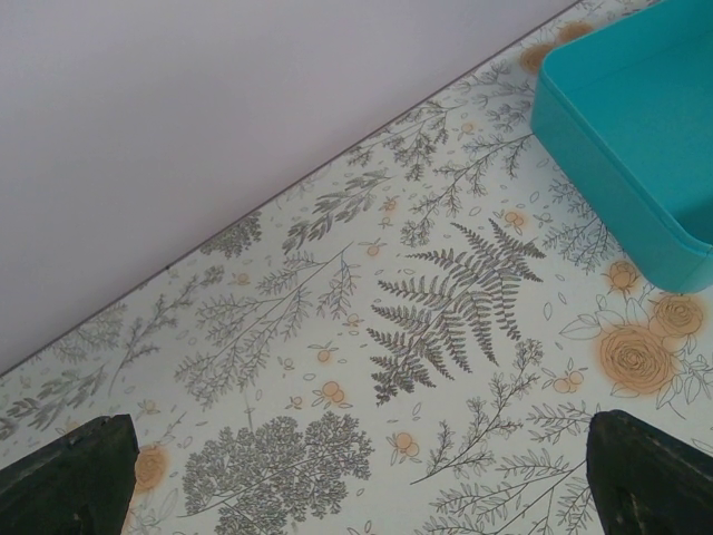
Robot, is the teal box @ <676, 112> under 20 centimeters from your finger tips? no
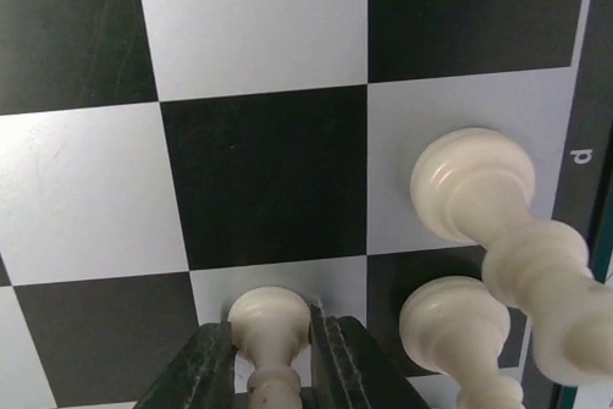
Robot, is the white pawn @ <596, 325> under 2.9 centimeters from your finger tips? no
